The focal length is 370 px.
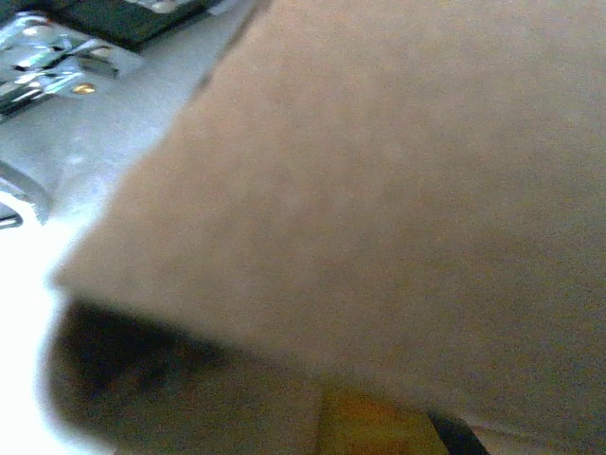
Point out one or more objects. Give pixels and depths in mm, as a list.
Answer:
- case (142, 14): 92 mm

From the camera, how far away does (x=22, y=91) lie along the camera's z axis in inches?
4.13

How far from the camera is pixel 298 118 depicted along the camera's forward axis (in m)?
0.085

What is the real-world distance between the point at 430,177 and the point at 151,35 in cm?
8.6

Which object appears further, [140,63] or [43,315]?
[43,315]

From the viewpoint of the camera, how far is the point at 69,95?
10.3 cm

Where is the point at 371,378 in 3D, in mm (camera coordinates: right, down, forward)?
(16, 32, 79)

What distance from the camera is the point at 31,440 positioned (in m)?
0.176

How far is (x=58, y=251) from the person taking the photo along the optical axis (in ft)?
0.492

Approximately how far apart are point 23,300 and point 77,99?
91 mm

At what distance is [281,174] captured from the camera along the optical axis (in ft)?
0.281

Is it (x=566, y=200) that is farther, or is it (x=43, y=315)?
(x=43, y=315)

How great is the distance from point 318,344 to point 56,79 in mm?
95

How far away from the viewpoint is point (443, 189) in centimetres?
8.0

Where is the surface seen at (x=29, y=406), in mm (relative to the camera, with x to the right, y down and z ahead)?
(-125, 83, 172)

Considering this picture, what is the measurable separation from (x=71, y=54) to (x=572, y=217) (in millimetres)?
122

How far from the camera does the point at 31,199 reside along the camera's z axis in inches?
5.16

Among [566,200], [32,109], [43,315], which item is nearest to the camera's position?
[566,200]
